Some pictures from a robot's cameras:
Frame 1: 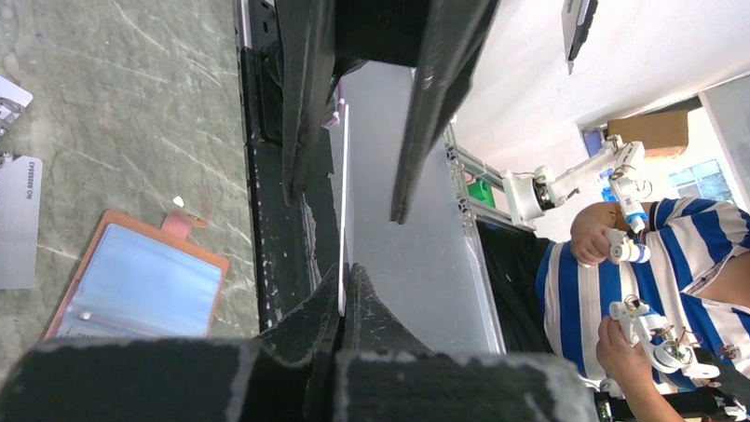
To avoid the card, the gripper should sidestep right.
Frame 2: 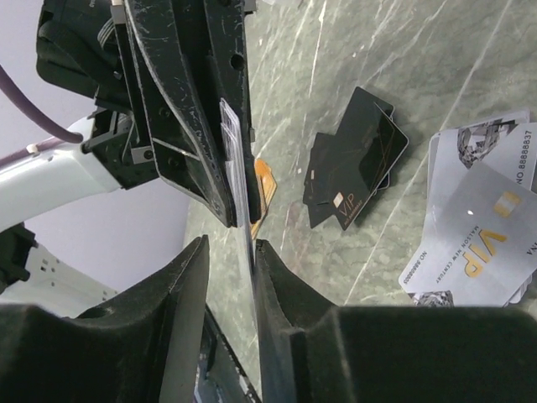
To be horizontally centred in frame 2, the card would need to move left.
